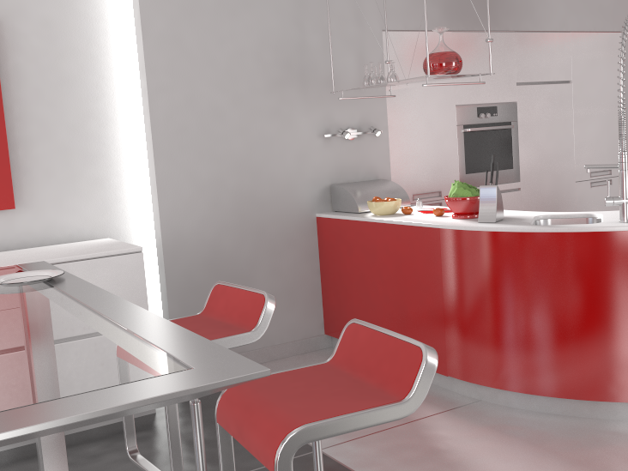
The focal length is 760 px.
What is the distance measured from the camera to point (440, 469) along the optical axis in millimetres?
3070

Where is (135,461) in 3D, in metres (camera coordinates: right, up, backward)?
(-0.62, -0.78, -2.62)

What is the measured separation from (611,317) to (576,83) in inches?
124

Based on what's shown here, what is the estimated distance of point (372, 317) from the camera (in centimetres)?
446

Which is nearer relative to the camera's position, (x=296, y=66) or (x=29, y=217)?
(x=29, y=217)

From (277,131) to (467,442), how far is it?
7.34 feet

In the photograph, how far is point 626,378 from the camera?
3387 mm

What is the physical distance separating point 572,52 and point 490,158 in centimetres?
118

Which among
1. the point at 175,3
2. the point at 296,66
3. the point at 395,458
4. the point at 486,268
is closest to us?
the point at 395,458

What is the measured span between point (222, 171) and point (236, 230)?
0.37 m

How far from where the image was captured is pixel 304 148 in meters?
4.79

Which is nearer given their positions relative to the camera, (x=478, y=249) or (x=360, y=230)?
(x=478, y=249)

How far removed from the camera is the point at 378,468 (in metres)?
3.12

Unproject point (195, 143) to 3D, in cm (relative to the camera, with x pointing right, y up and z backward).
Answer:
(-69, 53, -441)

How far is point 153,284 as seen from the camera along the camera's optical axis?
4.56m

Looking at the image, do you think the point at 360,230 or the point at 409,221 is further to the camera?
the point at 360,230

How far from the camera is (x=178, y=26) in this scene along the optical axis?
4306mm

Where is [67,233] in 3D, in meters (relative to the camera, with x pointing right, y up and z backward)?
(-1.40, 0.01, -4.28)

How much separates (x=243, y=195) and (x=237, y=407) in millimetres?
2826

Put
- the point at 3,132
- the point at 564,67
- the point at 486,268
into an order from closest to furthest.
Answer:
the point at 486,268, the point at 3,132, the point at 564,67

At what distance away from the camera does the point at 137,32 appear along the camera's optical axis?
426 centimetres

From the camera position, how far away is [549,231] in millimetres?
3424

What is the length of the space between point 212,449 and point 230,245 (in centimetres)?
147
